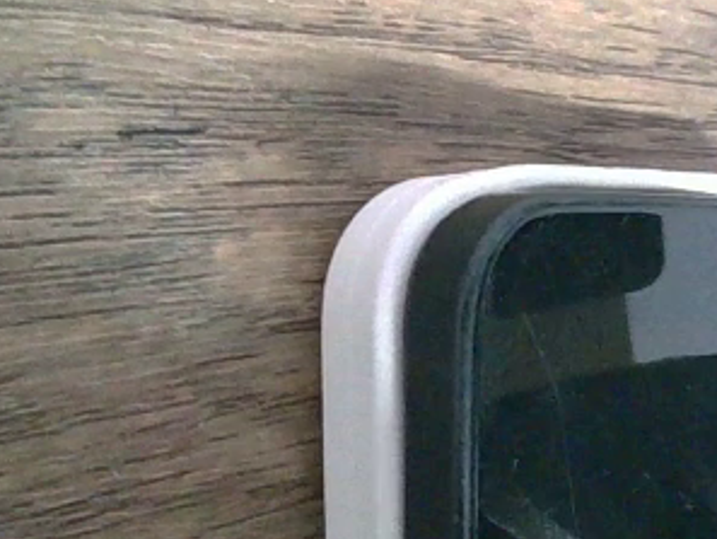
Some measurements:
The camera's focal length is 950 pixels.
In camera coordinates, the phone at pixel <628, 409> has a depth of 4 inches.
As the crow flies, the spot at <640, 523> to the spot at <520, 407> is 1 inch.
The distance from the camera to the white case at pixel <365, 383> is 4 inches.
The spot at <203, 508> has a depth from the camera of 4 inches.
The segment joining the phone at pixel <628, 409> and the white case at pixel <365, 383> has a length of 1 inch.
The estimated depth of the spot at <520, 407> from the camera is 3 inches.
